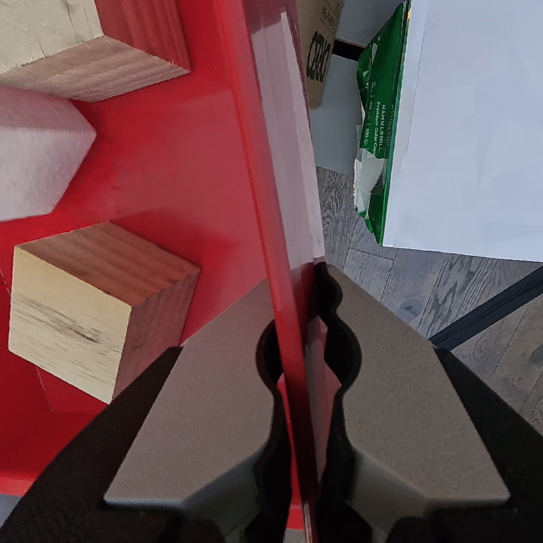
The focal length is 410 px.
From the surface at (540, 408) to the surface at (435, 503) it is 1826 mm.
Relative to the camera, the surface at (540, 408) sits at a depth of 1480 mm.
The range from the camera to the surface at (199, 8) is 168 mm.
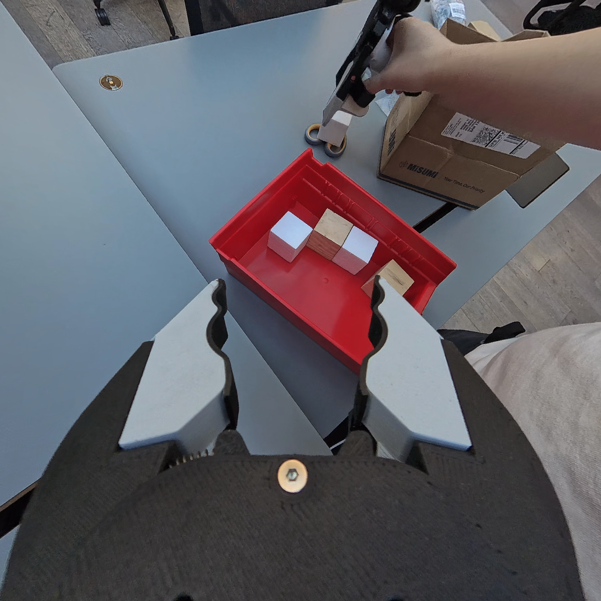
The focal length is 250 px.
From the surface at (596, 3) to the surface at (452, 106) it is 3815 mm.
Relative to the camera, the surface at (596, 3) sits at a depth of 2207 mm.
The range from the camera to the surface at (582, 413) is 189 mm.
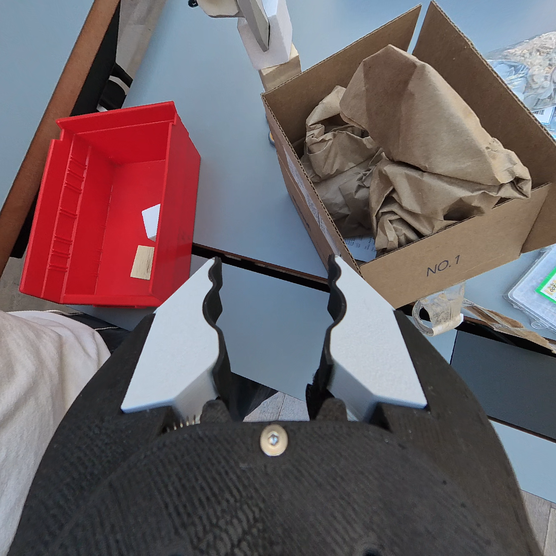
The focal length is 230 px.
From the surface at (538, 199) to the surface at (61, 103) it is 654 mm.
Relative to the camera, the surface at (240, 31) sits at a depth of 265 mm.
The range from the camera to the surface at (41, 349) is 252 mm.
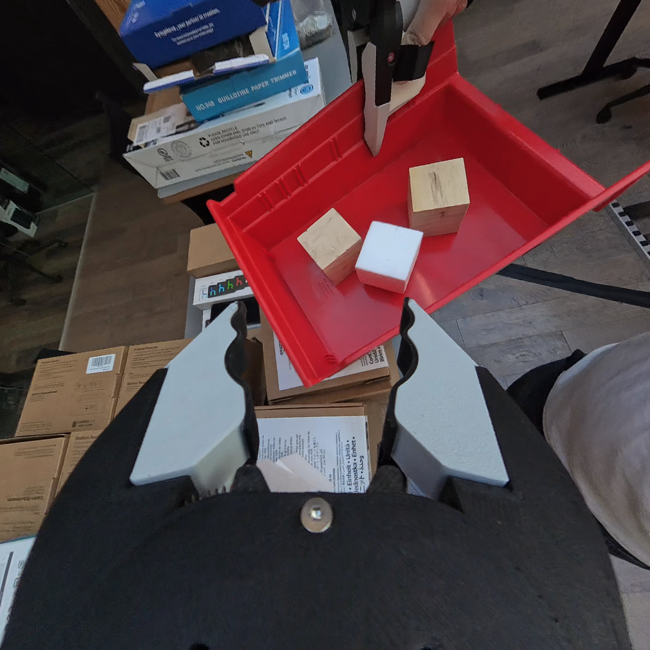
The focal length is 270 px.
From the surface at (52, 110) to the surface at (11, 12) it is 987 mm.
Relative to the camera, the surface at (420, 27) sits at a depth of 214 mm.
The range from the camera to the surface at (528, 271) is 1477 mm.
